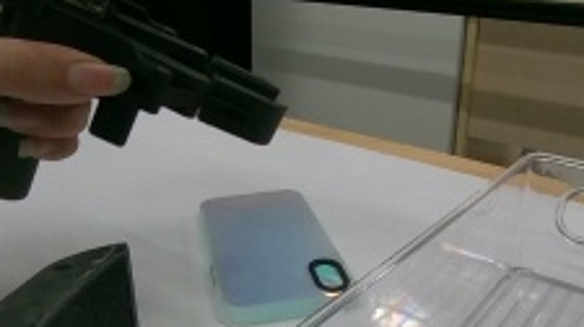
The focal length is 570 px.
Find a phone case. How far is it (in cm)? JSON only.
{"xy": [276, 260], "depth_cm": 32.3}
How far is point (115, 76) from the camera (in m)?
0.236
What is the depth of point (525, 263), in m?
0.334
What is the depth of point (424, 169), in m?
0.495
